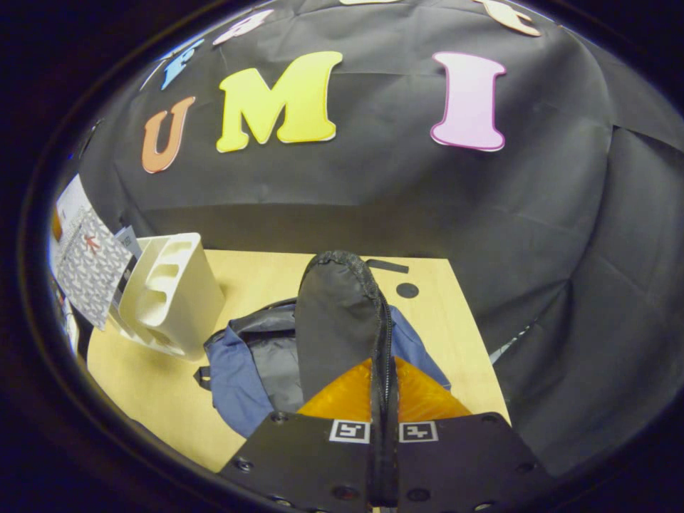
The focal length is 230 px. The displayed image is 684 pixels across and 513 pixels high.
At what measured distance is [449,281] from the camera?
0.575 metres

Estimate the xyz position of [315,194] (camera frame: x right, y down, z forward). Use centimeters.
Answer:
(-6.9, -18.0, 57.9)

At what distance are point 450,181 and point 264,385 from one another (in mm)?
608

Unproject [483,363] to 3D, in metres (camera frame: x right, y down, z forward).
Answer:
(0.260, 0.226, 0.338)

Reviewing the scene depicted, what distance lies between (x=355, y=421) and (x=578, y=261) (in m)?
0.814

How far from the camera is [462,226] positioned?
0.549 metres

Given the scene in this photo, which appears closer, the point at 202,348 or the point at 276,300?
the point at 202,348

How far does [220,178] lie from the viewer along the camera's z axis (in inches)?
23.99

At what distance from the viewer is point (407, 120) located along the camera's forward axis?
0.418 meters

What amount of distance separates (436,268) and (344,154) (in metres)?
0.429

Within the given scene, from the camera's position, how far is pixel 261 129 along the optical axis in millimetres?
510

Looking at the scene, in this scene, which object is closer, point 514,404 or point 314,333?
point 314,333

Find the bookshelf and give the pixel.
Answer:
(169, 296)

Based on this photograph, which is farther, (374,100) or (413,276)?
(413,276)

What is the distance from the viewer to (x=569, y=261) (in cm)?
46.6

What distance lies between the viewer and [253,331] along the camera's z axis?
40.3cm

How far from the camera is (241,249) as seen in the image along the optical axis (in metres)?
0.765

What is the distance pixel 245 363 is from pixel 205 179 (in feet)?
2.024
